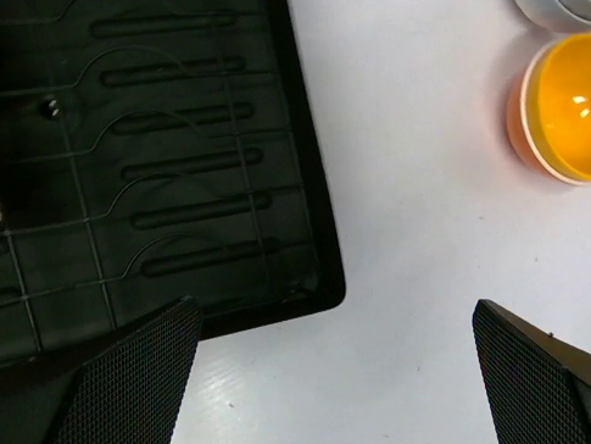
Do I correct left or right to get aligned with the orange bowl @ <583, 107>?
right
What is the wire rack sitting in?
a dark tray
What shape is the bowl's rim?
round
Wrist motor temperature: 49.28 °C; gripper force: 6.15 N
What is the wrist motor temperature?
49.28 °C
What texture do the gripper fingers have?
a fine bumpy grid
